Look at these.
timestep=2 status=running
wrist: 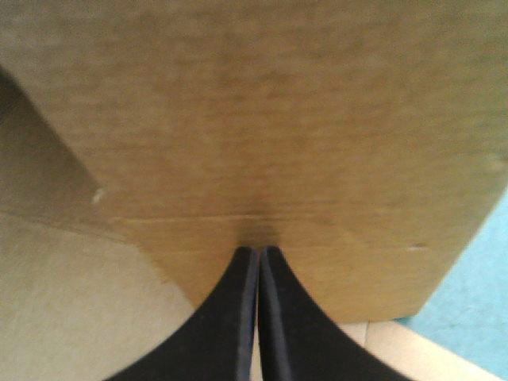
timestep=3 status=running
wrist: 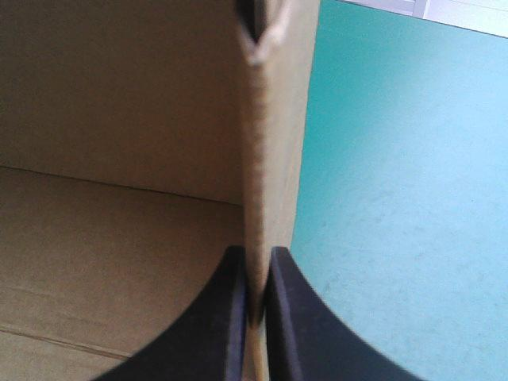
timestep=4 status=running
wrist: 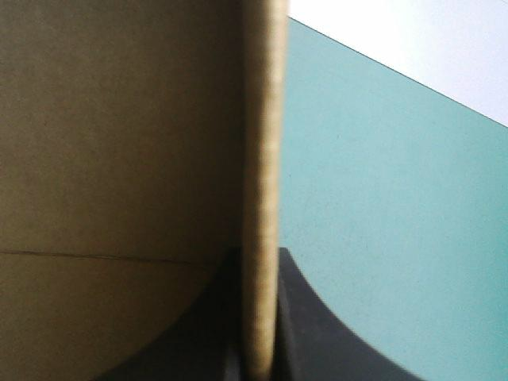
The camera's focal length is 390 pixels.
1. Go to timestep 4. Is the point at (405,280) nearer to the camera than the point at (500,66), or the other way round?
point at (405,280)
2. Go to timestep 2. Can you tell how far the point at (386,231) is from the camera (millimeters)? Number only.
119
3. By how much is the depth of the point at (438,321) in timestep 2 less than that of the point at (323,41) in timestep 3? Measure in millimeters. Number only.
144
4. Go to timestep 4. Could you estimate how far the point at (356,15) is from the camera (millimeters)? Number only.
564
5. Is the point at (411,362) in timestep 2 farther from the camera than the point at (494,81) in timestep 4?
Nope
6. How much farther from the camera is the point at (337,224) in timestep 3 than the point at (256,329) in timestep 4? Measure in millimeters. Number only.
150
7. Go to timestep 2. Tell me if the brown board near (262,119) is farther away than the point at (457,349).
Nope
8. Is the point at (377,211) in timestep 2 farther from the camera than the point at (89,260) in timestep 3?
Nope
